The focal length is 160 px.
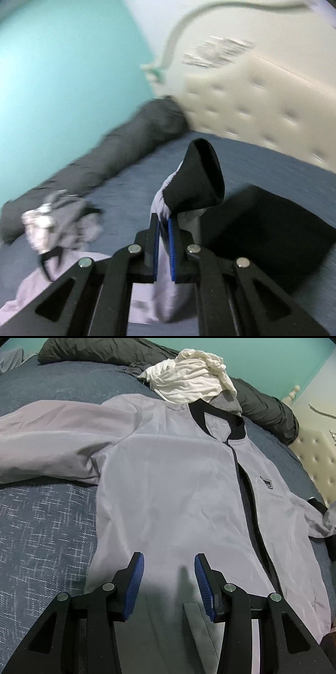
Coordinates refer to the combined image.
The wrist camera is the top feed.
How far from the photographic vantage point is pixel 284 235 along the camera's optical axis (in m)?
0.216

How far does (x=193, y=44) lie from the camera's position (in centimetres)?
50.3

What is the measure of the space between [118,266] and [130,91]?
1239 mm

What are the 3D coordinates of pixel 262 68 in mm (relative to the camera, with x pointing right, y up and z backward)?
(271, 288, -327)

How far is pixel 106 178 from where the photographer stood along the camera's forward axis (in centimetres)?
90.3

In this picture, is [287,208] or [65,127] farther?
[65,127]

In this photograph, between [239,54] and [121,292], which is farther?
[239,54]

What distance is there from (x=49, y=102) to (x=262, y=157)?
1.367 meters

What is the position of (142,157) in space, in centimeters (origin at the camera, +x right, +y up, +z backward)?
(-15.2, 6.2, -95.0)

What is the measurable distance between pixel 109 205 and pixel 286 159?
748 millimetres

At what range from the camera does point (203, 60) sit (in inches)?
20.70

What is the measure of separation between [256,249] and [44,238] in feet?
2.398

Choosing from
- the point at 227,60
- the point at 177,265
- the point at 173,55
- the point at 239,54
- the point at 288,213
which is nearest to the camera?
the point at 177,265

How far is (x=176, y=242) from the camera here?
8.8cm

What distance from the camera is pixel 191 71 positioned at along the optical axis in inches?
25.27

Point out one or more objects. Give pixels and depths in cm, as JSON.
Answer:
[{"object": "dark rolled duvet", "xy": [100, 165], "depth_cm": 88.8}, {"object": "flat black cloth", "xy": [271, 232], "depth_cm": 23.3}, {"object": "cream tufted headboard", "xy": [279, 109], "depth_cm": 35.8}]

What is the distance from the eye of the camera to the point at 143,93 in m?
1.131

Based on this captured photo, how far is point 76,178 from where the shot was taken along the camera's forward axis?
881 millimetres
